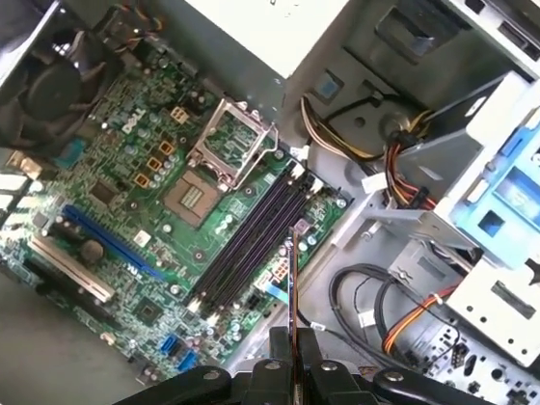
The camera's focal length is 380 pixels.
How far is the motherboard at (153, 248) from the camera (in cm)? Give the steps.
True span ≈ 25.0 cm
Opposite edges: (91, 329), (258, 113)
Span in pixels = sqrt((258 - 91)^2 + (329 - 113)^2) = 273 px
Depth = focal length * true span / span in pixels = 380 * 25.0 / 273 = 34.8 cm
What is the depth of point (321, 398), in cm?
10.1
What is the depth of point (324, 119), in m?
0.349
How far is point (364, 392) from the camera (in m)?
0.100
